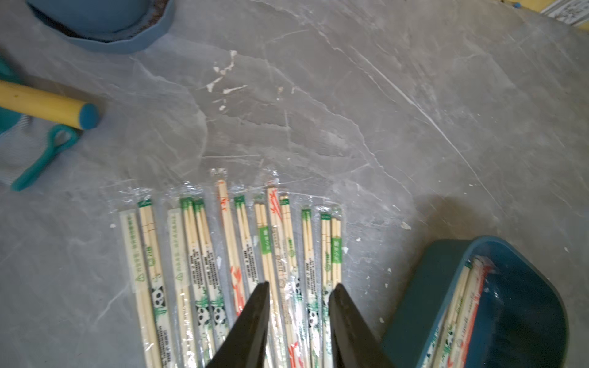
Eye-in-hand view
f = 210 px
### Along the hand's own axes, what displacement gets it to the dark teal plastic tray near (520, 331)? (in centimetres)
Right 28.2 cm, down 18.8 cm, forward 8.6 cm.

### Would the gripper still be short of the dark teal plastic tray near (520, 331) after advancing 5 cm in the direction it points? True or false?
True.

